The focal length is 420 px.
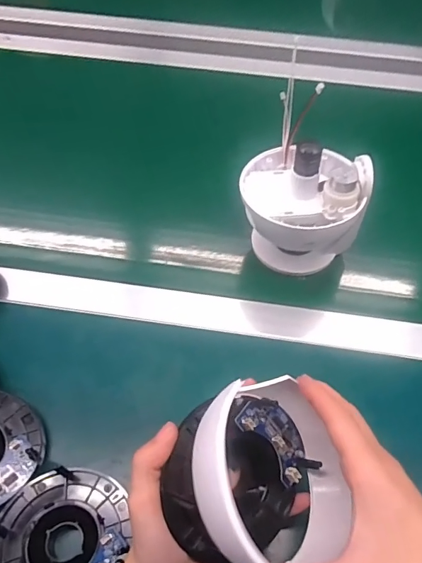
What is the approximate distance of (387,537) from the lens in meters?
0.171

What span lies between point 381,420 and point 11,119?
0.943 metres

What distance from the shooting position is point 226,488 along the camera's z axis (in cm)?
17.9

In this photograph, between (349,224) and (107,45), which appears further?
(107,45)

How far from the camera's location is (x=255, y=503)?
24.6cm

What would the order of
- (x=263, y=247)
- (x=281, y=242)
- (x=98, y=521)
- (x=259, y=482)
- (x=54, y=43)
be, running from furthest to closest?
(x=54, y=43), (x=263, y=247), (x=281, y=242), (x=98, y=521), (x=259, y=482)

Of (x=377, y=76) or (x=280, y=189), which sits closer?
(x=280, y=189)

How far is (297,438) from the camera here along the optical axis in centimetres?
26.7

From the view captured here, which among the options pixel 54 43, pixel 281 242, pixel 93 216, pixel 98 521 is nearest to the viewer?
pixel 98 521

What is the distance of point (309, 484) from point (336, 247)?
0.268 m

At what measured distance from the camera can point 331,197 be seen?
40.0cm

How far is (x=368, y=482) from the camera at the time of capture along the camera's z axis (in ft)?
0.612

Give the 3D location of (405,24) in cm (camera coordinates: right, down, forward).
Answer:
(41.9, -52.6, 100.1)

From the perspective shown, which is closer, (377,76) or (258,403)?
(258,403)

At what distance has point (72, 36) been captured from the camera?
2.533 ft

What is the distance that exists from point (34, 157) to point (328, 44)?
650 mm

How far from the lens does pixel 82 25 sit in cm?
79.0

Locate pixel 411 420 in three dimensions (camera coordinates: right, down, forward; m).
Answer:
(0.179, 0.124, 0.346)

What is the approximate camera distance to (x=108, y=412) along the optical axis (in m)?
0.359

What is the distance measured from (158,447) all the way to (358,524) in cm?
11.3

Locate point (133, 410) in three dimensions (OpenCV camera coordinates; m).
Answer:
(-0.068, 0.116, 0.360)

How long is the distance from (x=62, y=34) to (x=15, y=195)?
1.443ft

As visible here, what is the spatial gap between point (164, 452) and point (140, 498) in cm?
2.8
